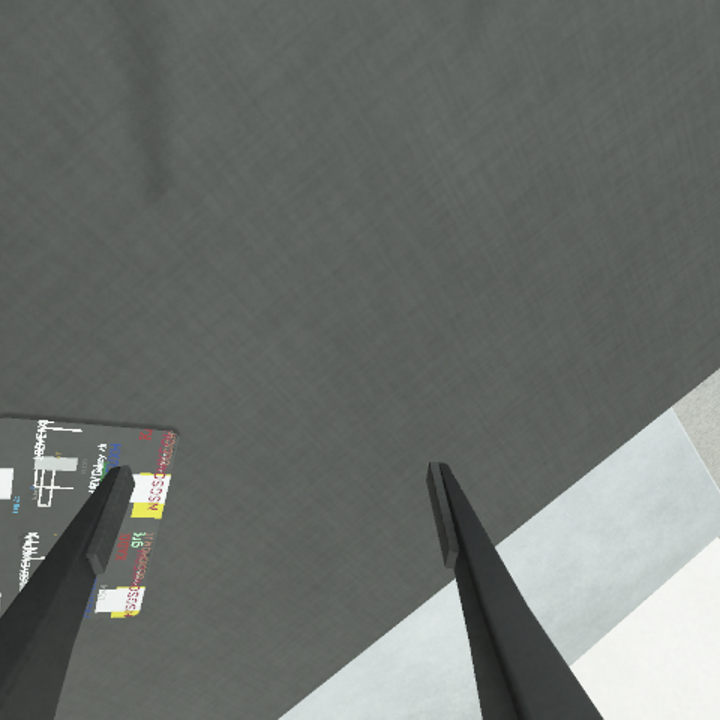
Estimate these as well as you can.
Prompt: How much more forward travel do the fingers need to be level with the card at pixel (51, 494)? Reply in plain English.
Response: The forward offset of the card at pixel (51, 494) from the gripper's fingertips along the gripper's pointing direction is 2.2 cm.

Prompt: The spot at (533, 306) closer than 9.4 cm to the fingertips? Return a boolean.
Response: False

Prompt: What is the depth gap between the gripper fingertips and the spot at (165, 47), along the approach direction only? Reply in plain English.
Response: The forward offset of the spot at (165, 47) from the gripper's fingertips along the gripper's pointing direction is 6.1 cm.

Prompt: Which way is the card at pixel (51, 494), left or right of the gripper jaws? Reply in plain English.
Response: Aligning the TCP with the card at pixel (51, 494) requires a shift to the left.

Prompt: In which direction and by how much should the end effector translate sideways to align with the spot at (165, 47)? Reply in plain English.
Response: Compared with the fingertips, the spot at (165, 47) sits off to the side by 2.7 cm to the left.

